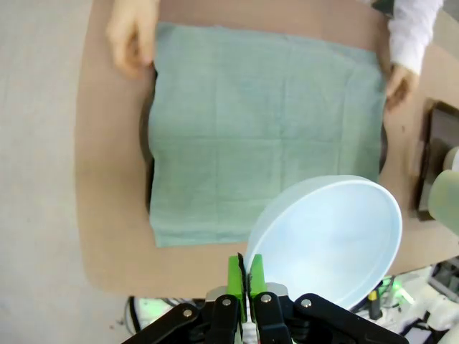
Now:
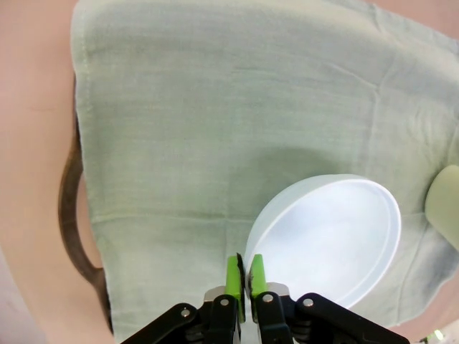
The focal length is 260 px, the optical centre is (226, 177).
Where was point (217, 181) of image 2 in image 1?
[197, 107]
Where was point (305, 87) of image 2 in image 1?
[236, 65]
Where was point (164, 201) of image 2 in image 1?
[172, 115]
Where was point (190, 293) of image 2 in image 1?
[182, 173]
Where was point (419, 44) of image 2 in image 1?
[308, 42]
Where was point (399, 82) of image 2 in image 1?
[289, 61]
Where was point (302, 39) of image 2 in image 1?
[233, 45]
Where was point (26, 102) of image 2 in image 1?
[110, 67]
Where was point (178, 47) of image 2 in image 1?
[181, 49]
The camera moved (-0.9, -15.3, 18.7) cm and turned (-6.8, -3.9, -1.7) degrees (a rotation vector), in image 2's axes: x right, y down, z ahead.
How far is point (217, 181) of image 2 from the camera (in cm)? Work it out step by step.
Match in image 1: (197, 107)
Lens distortion: small
With the camera's turn undone = (197, 107) rotated by (6.8, 3.9, 1.7) degrees = (217, 72)
Shift in y = 72 - 181 = -109 px
Pixels from centre = 72 - 177 = -105 px
Depth = (focal length * move down - pixels from centre * move ahead) / shift = (260 * (-15.3) - (-105) * 18.7) / (-109) = (-3978 - (-1963.5)) / (-109) = -2014.5 / (-109) = 18.5 cm
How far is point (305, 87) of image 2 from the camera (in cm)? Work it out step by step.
Match in image 1: (236, 65)
Lens distortion: too large to triangulate
Estimated depth: about 16.7 cm
